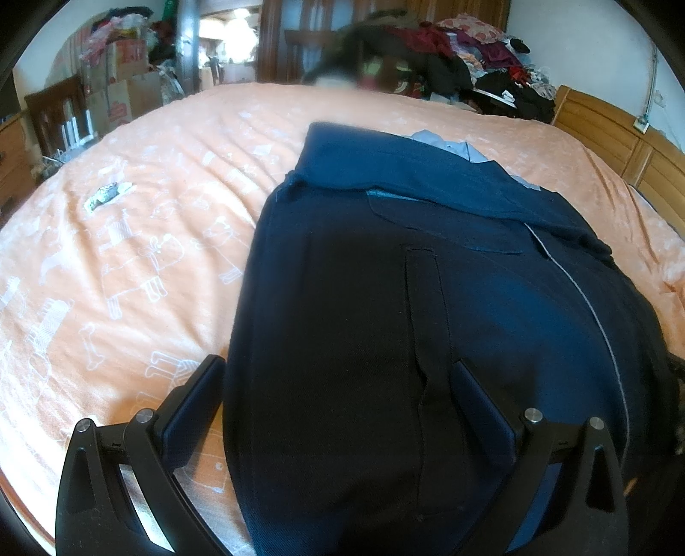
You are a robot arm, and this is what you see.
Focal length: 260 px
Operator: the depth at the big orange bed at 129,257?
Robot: 137mm.
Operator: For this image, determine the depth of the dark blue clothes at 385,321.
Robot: 130mm.
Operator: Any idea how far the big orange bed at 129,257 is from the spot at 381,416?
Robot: 178mm.
